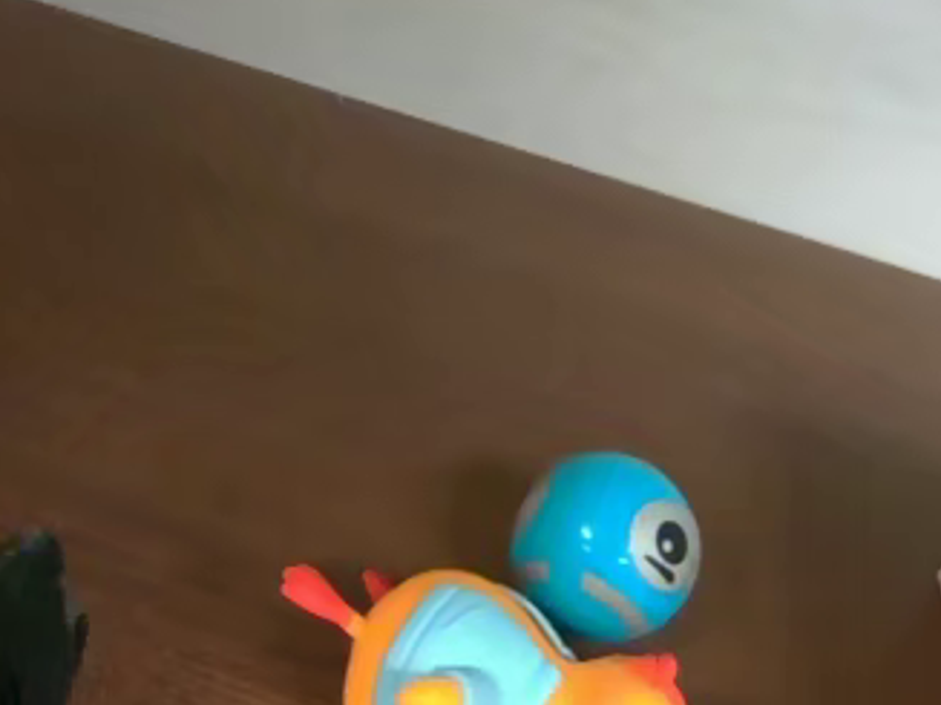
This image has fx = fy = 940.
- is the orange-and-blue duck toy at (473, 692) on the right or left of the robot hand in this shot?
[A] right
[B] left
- B
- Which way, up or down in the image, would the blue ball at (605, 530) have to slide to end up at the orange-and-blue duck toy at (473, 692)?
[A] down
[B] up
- A
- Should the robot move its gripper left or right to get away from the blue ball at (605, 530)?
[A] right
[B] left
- B
